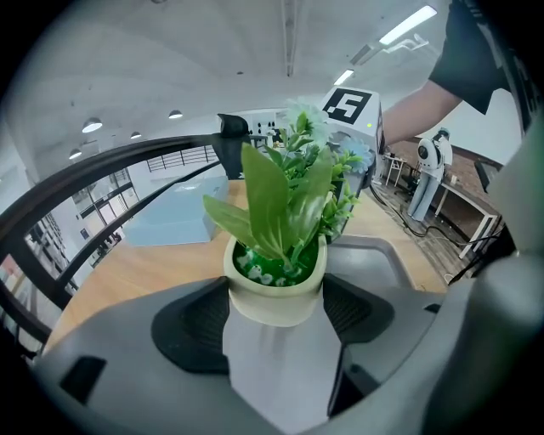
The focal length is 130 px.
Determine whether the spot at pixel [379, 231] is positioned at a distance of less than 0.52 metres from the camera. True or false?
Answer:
True
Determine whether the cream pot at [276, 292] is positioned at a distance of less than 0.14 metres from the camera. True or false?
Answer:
True
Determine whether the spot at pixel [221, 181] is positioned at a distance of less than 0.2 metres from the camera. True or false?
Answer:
False
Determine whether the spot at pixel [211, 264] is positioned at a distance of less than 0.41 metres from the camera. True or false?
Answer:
True
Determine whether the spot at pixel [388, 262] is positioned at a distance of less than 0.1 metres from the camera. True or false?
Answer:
False
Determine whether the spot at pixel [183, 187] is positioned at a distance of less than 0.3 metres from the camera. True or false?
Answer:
False
